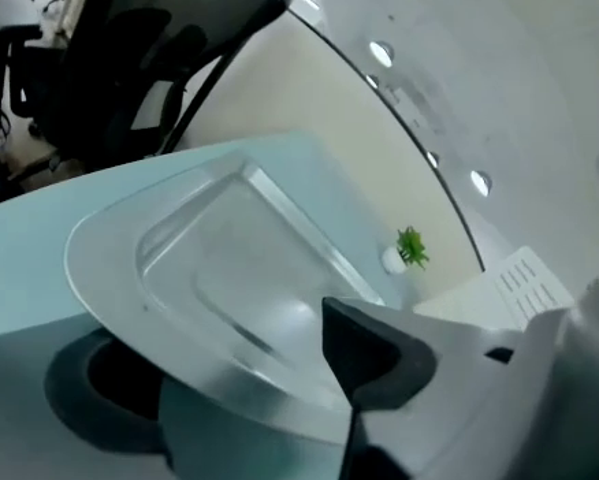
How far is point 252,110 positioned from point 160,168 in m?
0.64

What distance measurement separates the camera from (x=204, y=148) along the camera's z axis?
0.588 ft

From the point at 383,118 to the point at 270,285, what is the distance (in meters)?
0.63

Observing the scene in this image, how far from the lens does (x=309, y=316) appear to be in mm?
193

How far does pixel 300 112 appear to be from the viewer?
60.0 centimetres

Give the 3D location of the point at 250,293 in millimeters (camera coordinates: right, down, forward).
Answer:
(-35, 41, 154)

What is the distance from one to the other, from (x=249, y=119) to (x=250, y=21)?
32.8 cm

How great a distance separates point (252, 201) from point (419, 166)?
626 mm

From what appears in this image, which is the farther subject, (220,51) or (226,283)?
(220,51)

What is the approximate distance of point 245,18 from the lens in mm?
347

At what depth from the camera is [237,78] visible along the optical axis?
56.5 centimetres

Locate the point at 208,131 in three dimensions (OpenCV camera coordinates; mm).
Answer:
(-351, -428, 689)

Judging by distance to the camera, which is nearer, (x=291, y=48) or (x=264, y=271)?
(x=264, y=271)

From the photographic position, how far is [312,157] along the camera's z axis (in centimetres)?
46.7

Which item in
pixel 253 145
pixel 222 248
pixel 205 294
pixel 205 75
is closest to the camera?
pixel 205 294

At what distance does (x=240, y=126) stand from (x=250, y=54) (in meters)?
0.27

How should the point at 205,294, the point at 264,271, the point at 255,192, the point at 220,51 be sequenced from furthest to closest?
the point at 220,51 > the point at 255,192 > the point at 264,271 > the point at 205,294

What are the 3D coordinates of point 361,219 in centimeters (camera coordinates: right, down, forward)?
(15.6, -4.8, 52.5)

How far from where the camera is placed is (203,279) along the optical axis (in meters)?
0.13

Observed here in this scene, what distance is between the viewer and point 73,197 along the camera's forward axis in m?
0.07

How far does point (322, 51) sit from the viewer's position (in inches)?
19.09

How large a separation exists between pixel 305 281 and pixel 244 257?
0.08 meters
